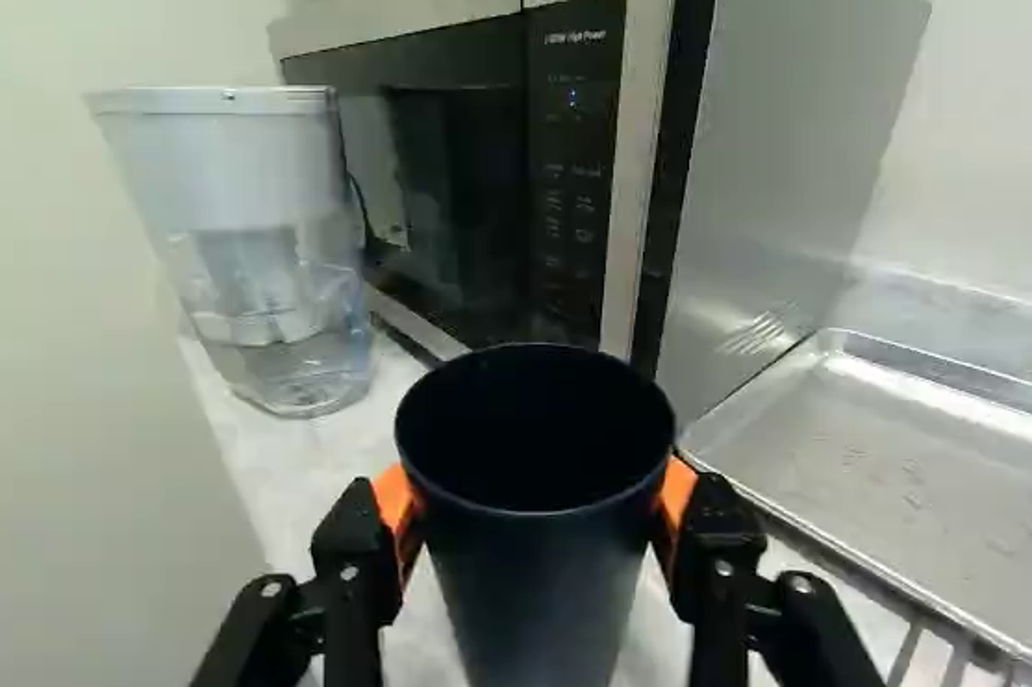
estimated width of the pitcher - 154 millimetres.
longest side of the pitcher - 255 millimetres.
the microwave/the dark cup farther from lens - The microwave.
